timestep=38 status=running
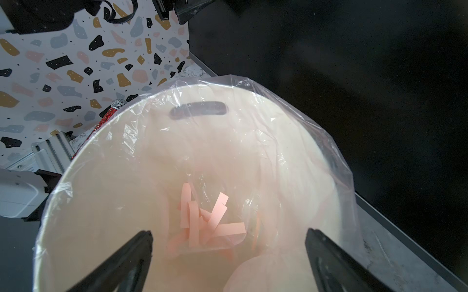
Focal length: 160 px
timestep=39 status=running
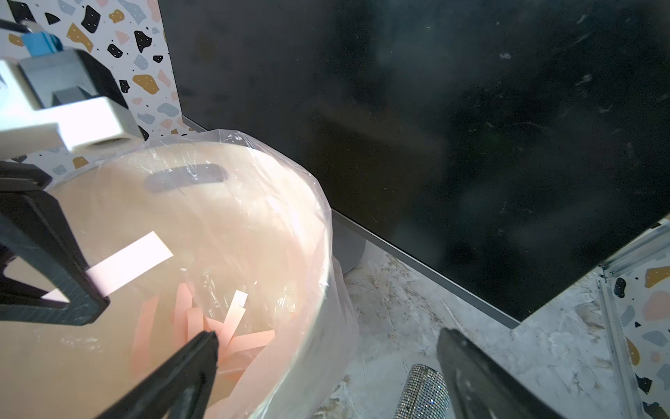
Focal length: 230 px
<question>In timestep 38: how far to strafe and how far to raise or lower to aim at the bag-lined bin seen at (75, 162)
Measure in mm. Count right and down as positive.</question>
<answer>(-156, +0)</answer>
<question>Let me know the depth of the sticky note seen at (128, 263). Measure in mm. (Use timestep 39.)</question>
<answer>154</answer>
